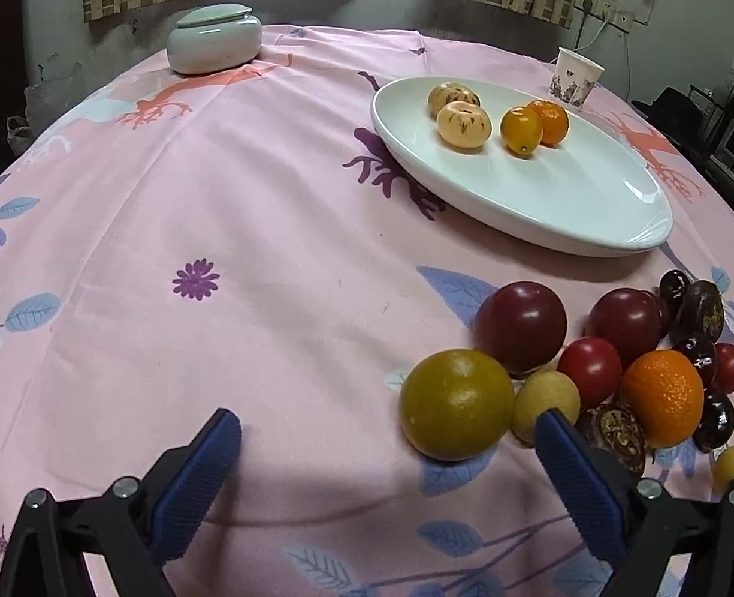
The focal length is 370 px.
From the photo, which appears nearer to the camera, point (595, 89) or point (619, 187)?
point (619, 187)

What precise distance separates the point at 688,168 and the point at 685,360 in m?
0.446

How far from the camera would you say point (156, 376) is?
0.133 m

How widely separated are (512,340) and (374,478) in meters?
0.073

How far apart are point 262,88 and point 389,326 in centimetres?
31.1

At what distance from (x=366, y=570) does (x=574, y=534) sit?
0.257ft

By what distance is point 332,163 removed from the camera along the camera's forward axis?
0.243 metres

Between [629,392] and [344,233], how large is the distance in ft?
0.529

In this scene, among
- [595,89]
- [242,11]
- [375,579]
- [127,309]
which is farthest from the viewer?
[595,89]

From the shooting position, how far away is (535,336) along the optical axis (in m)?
0.133

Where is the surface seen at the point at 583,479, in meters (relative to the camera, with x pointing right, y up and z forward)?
(0.054, -0.045, 0.072)

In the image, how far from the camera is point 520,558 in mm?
96

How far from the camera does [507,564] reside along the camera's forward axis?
9.5 cm

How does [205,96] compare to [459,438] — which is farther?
[205,96]

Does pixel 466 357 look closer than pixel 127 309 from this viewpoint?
Yes

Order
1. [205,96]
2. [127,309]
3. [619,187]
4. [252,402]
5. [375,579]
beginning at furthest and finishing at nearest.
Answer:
[205,96]
[619,187]
[127,309]
[252,402]
[375,579]

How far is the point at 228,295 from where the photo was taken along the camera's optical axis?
0.164 meters

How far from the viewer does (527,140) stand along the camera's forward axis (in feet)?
0.845

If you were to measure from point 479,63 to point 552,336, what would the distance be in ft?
1.775

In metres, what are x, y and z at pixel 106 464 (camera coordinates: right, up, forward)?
(-0.101, -0.062, 0.105)

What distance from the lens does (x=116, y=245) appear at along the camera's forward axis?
0.177m

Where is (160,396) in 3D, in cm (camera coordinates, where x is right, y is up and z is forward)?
(-8.3, -3.9, 12.8)

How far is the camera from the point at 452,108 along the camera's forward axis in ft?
0.816
